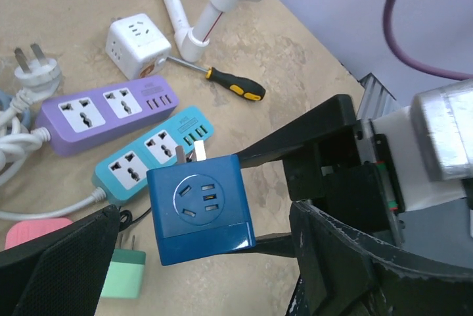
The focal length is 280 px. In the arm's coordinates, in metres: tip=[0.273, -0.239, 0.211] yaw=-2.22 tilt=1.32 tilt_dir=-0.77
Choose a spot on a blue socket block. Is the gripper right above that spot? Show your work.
Blue socket block: at (202, 223)
Going straight down, the gripper lands at: (192, 217)
Error right in the picture ≈ 0.007 m
Error up in the picture ≈ -0.004 m
Picture right, in the arm's axes = (cos(yaw), sin(yaw)) = (cos(-2.22), sin(-2.22)) = (-0.605, -0.797)
Picture up, in the arm's axes = (-sin(yaw), cos(yaw)) = (0.797, -0.605)
Move = error right * picture right + error up * picture up = 0.007 * (-0.605, -0.797) + (-0.004) * (0.797, -0.605) = (-0.007, -0.003) m
Target = tip + move = (0.273, -0.239) + (-0.007, -0.003) = (0.266, -0.242) m
Distance to move = sqrt((-0.007)^2 + (-0.003)^2) = 0.008 m
Lined up (within 0.02 m)? 0.008 < 0.02, so yes
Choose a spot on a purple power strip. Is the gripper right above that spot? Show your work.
Purple power strip: at (87, 118)
Going straight down, the gripper lands at: (192, 217)
Error right in the picture ≈ -0.075 m
Error up in the picture ≈ 0.116 m
Picture right, in the arm's axes = (cos(yaw), sin(yaw)) = (cos(-2.22), sin(-2.22)) = (-0.605, -0.797)
Picture up, in the arm's axes = (-sin(yaw), cos(yaw)) = (0.797, -0.605)
Move = error right * picture right + error up * picture up = -0.075 * (-0.605, -0.797) + 0.116 * (0.797, -0.605) = (0.138, -0.010) m
Target = tip + move = (0.273, -0.239) + (0.138, -0.010) = (0.411, -0.249) m
Distance to move = sqrt(0.138^2 + (-0.010)^2) = 0.138 m
Lined up (within 0.02 m)? 0.138 >= 0.02, so no
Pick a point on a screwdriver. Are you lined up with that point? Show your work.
Screwdriver: at (245, 87)
Going straight down, the gripper lands at: (192, 217)
Error right in the picture ≈ 0.130 m
Error up in the picture ≈ 0.257 m
Picture right, in the arm's axes = (cos(yaw), sin(yaw)) = (cos(-2.22), sin(-2.22)) = (-0.605, -0.797)
Picture up, in the arm's axes = (-sin(yaw), cos(yaw)) = (0.797, -0.605)
Move = error right * picture right + error up * picture up = 0.130 * (-0.605, -0.797) + 0.257 * (0.797, -0.605) = (0.126, -0.259) m
Target = tip + move = (0.273, -0.239) + (0.126, -0.259) = (0.399, -0.498) m
Distance to move = sqrt(0.126^2 + (-0.259)^2) = 0.288 m
Lined up (within 0.02 m)? 0.288 >= 0.02, so no
